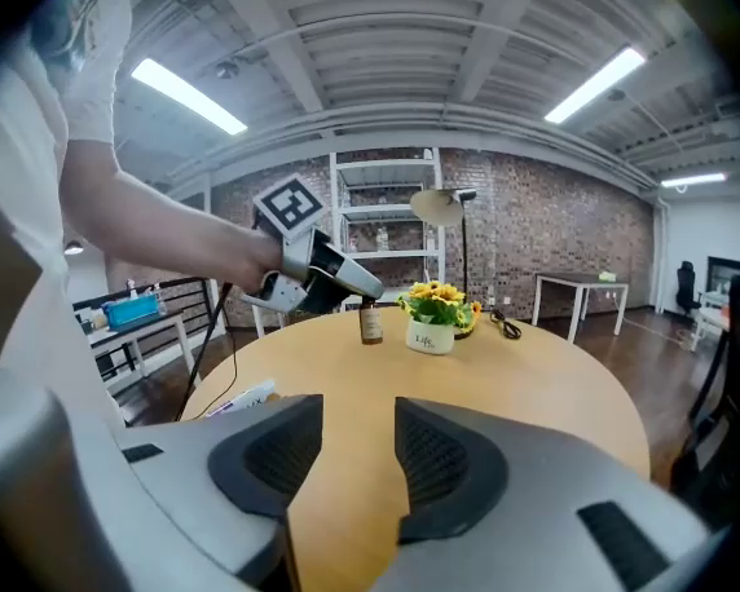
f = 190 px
- Give me the range from the camera to the spot at (488, 198).
[A] 1.11 m
[B] 2.16 m
- [B] 2.16 m
- Determine the distance from the spot at (379, 241) to the whole bottle at pixel (370, 325).
[A] 2.85 m
[B] 1.73 m
- [B] 1.73 m
- which of the whole bottle at pixel (370, 325) and the spot at (246, 159) does the camera see from farther away
[A] the spot at (246, 159)
[B] the whole bottle at pixel (370, 325)
- [A] the spot at (246, 159)
- Could you figure out which of the spot at (379, 241) and the spot at (237, 210) is farther away?
[A] the spot at (237, 210)
[B] the spot at (379, 241)
- [A] the spot at (237, 210)
